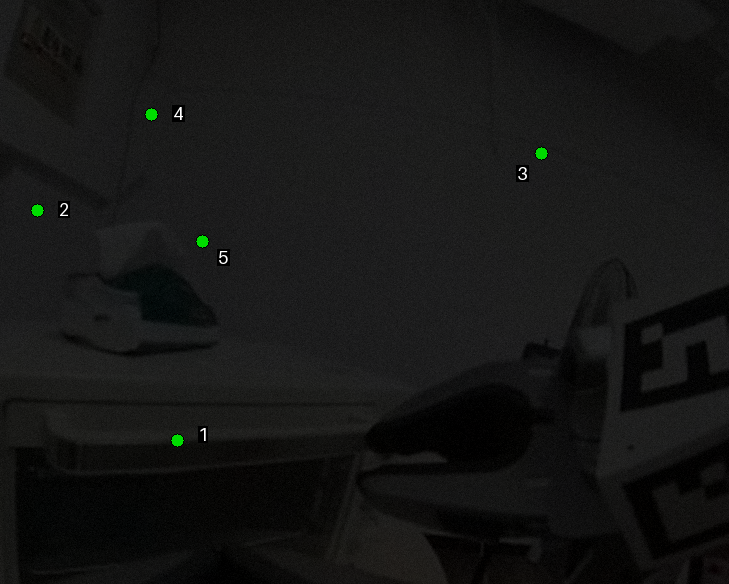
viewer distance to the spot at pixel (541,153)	2.1 m
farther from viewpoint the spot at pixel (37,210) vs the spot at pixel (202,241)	the spot at pixel (202,241)
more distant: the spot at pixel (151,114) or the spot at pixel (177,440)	the spot at pixel (151,114)
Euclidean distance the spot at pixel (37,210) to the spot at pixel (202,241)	0.8 m
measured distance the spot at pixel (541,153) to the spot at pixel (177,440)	2.3 m
